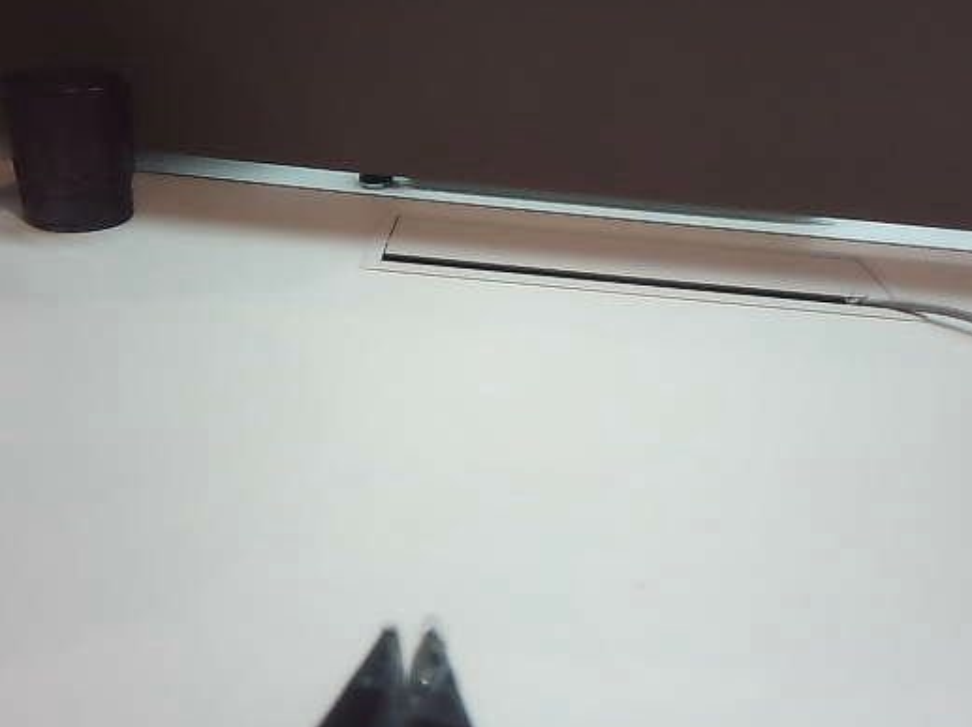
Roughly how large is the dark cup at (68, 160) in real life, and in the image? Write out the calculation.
Real size ≈ 11.0 cm
Edges: (64, 71), (72, 232)
Size in the image = √((72 − 64)² + (232 − 71)²) = 161 px
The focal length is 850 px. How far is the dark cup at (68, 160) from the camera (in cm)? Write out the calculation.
Distance = focal length × real size ÷ size in the image = 850 × 11.0 ÷ 161 = 58.1 cm
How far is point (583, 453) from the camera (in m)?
0.42
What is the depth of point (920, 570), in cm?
36.6
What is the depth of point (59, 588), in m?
0.32
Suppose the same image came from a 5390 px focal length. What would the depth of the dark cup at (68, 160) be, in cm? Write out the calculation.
Distance = focal length × real size ÷ size in the image = 5390 × 11.0 ÷ 161 = 368.3 cm
